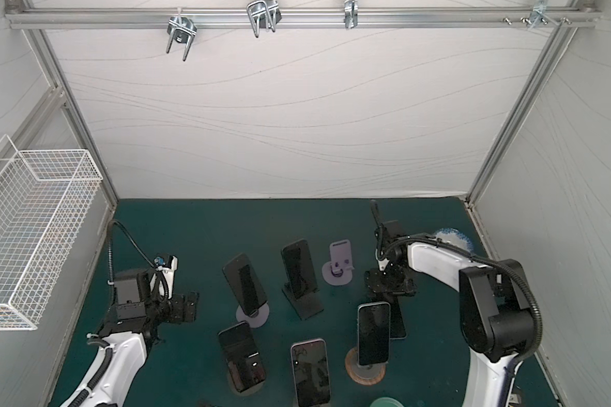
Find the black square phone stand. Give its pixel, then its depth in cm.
(306, 302), 99.3 cm
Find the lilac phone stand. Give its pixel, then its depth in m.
(338, 271), 1.007 m
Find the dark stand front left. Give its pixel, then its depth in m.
(255, 388), 0.826 m
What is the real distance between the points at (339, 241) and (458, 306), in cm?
42.0
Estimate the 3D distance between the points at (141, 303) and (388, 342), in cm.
51.5
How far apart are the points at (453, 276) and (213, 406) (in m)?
0.565
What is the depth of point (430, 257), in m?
0.685
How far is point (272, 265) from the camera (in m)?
0.911
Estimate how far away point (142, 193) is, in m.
1.260
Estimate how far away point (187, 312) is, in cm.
81.4
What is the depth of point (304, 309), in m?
0.984
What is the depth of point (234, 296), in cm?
89.3
